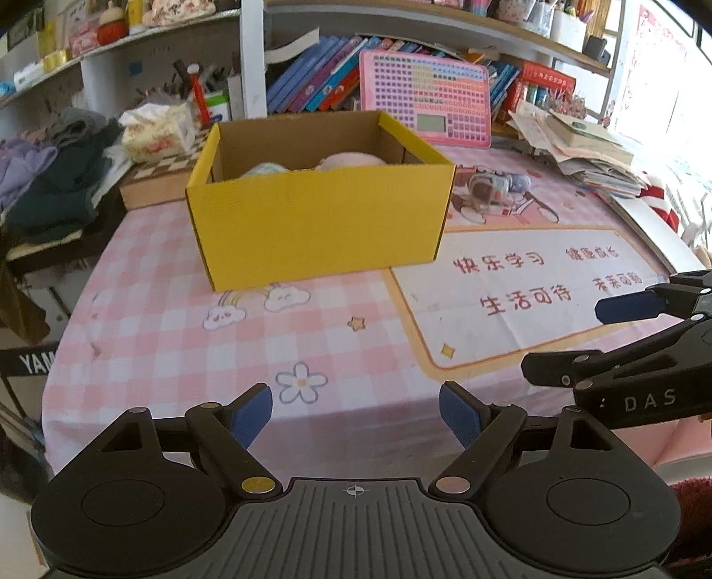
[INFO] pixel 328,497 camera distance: 57 mm
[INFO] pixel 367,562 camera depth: 41 mm
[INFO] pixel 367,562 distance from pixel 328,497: 18 mm
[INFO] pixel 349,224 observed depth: 295 mm
